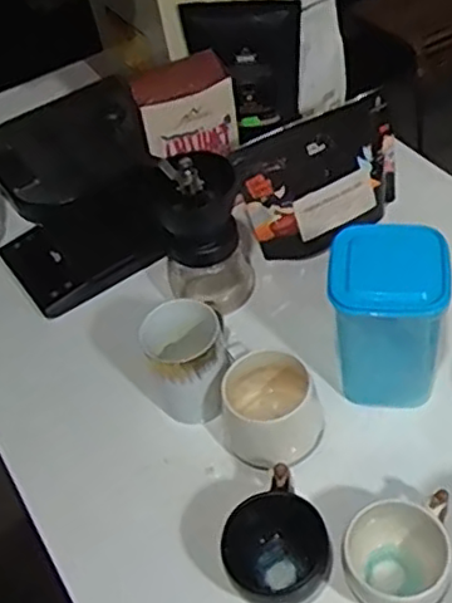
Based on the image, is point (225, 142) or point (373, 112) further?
point (225, 142)

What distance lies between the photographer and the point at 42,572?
5.480ft

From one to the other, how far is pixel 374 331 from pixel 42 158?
57.0 cm

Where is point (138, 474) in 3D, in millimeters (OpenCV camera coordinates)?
(-76, 152, 673)

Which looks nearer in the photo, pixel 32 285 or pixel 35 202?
pixel 32 285

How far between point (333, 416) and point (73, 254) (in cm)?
34.2

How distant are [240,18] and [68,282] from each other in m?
0.349

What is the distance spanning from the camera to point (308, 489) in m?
0.657

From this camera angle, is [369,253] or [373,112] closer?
[369,253]

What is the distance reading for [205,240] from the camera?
714 mm

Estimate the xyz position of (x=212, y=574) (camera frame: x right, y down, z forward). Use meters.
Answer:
(-0.010, 0.223, 0.620)

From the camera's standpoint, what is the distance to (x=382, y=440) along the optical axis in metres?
0.677

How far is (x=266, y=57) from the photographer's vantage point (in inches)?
34.04

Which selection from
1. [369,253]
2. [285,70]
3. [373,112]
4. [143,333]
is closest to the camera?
[369,253]

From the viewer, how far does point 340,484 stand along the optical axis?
652mm

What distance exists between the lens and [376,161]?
81.8 cm

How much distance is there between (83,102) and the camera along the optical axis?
1.041m

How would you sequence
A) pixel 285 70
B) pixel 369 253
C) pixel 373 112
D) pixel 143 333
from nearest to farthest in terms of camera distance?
pixel 369 253, pixel 143 333, pixel 373 112, pixel 285 70

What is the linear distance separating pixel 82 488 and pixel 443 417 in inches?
13.07

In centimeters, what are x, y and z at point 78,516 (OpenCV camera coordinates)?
(-12.4, 18.1, 64.7)

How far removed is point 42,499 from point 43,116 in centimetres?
58.3

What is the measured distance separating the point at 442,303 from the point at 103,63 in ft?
2.569

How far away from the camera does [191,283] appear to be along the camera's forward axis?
32.49 inches
